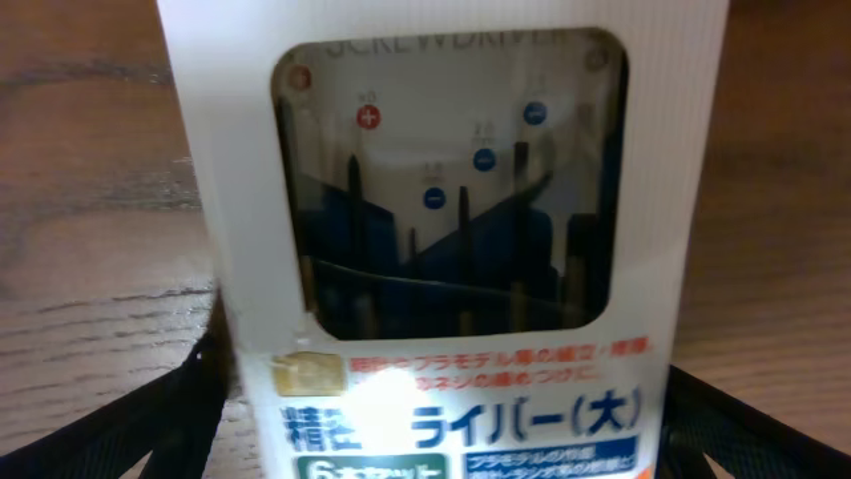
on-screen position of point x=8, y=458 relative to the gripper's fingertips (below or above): Below.
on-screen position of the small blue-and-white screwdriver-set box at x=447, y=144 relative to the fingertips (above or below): Above.
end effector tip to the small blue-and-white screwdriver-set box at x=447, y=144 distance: 5.5 centimeters.
